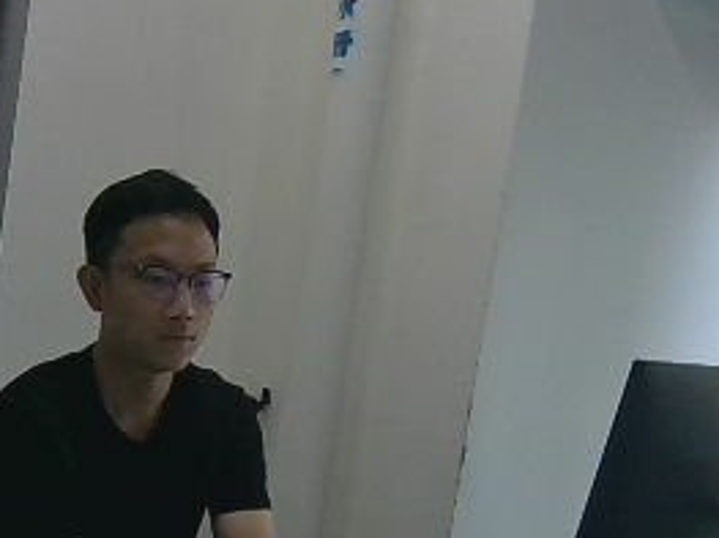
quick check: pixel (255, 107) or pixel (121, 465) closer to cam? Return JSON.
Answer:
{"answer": "pixel (121, 465)"}
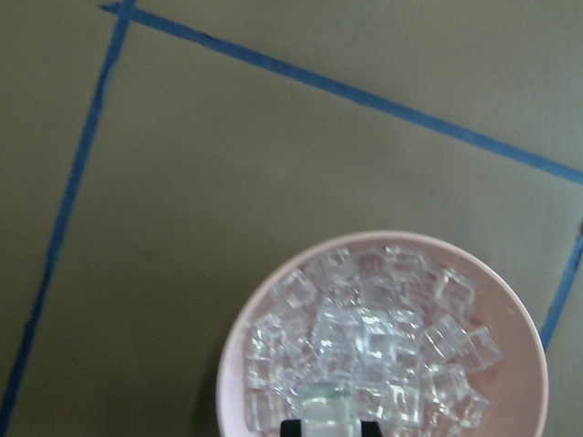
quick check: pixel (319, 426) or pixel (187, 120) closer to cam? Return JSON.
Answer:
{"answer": "pixel (319, 426)"}
